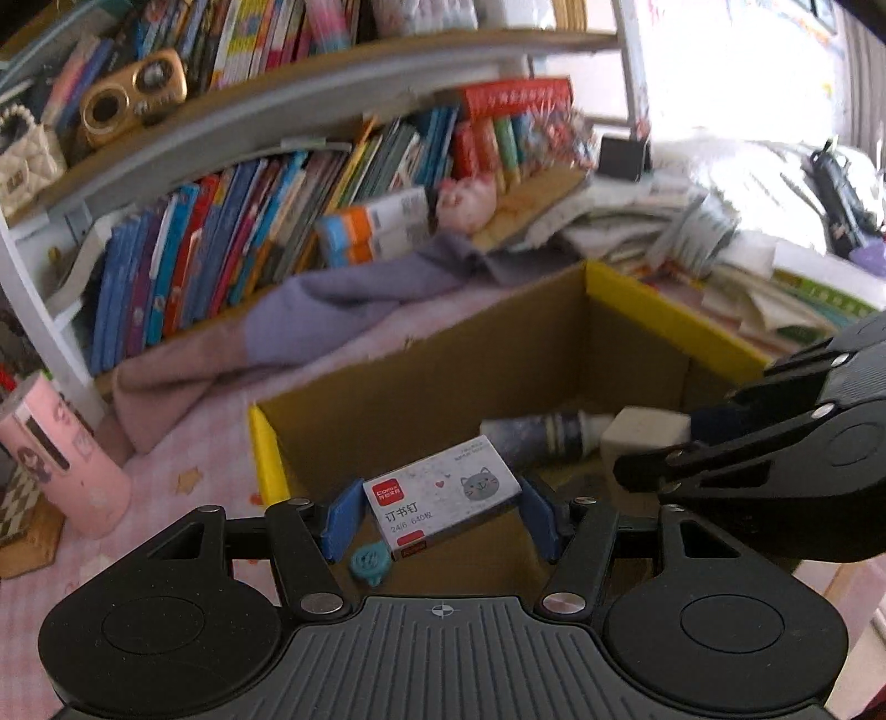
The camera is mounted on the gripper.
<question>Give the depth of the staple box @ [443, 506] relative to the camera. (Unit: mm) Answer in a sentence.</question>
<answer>The camera is separated from the staple box @ [443, 506] by 136 mm.</answer>
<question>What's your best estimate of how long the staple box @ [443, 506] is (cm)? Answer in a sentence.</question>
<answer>The object referred to as the staple box @ [443, 506] is roughly 5.0 cm long.</answer>
